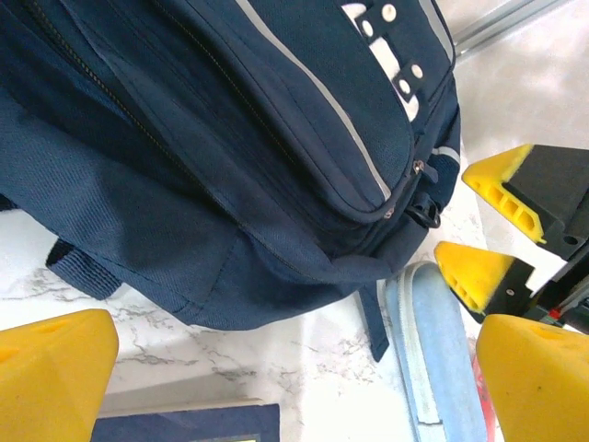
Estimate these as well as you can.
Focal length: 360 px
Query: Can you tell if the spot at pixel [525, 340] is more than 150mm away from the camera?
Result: No
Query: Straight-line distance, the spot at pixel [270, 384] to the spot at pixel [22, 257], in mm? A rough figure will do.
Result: Approximately 146mm.
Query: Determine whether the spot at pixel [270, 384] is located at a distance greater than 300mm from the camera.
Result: No
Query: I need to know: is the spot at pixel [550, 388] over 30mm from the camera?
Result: Yes
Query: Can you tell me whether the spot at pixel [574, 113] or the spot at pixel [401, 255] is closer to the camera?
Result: That would be the spot at pixel [401, 255].
